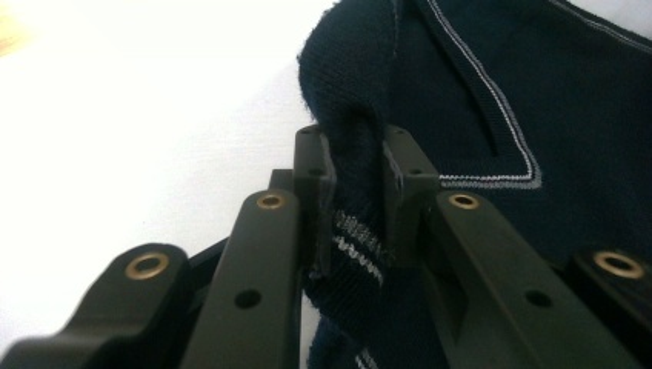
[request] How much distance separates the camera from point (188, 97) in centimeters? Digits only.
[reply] 20.7
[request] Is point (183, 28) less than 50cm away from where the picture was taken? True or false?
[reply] true
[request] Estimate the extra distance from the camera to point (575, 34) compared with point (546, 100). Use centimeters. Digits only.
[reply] 3.5
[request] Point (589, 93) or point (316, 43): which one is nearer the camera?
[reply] point (316, 43)
